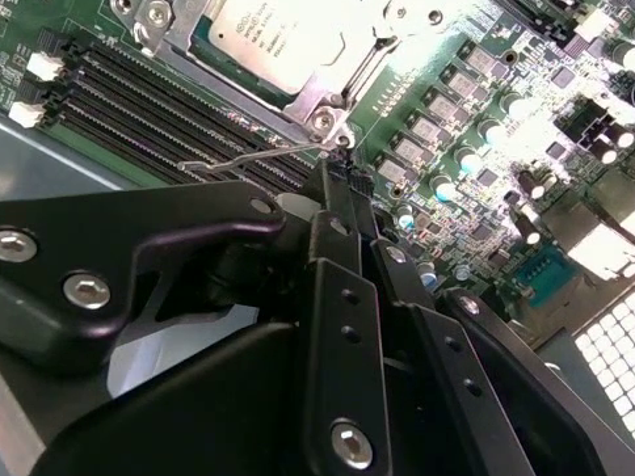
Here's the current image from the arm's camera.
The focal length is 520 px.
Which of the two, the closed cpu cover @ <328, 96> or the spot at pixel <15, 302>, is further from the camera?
the closed cpu cover @ <328, 96>
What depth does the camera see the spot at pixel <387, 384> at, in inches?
about 3.5 inches
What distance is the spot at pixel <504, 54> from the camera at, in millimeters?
about 188 millimeters
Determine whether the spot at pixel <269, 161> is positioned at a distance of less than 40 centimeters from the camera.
yep
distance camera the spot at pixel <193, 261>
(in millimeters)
about 105 millimeters
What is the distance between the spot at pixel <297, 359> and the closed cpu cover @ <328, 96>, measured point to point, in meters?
about 0.134 meters
